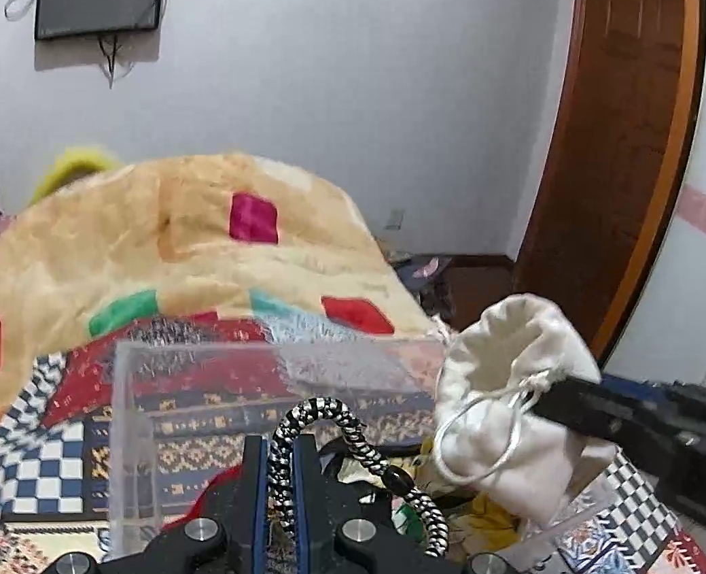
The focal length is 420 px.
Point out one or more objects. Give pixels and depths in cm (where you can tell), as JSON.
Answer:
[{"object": "black-and-white braided cord", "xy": [354, 434]}, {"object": "pouch", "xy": [507, 394], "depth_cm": 14.6}, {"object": "wooden door", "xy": [622, 108]}, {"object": "clear plastic box", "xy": [147, 407]}]

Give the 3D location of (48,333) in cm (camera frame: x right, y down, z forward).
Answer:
(-38.5, 4.9, 42.8)

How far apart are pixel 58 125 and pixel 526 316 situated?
57.38 inches

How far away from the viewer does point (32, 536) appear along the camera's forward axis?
143 mm

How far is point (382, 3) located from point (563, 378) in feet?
5.505

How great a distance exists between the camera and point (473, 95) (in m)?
1.765

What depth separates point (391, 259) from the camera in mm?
1509

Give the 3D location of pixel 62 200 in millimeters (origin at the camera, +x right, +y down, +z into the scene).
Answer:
(-475, -163, 567)

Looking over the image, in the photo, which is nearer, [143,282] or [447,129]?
[143,282]

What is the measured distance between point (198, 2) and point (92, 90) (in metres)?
0.455

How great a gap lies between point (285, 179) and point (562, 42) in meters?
2.009

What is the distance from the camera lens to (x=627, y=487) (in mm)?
303

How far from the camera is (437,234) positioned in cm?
208.8

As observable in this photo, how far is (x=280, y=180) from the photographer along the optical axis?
2.425 feet

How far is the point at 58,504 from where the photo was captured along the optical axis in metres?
0.167

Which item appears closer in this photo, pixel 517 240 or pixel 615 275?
pixel 615 275

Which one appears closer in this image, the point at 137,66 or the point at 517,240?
the point at 137,66

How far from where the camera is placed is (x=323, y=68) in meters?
1.408
